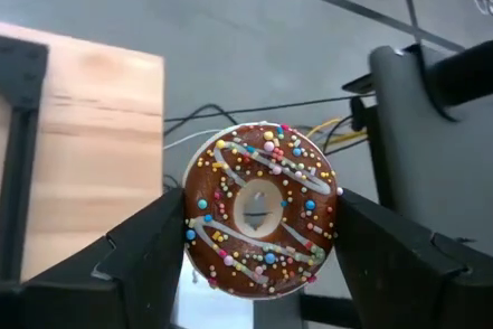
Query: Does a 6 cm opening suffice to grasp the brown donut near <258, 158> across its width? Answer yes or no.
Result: Yes
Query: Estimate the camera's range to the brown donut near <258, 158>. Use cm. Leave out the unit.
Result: 9.9
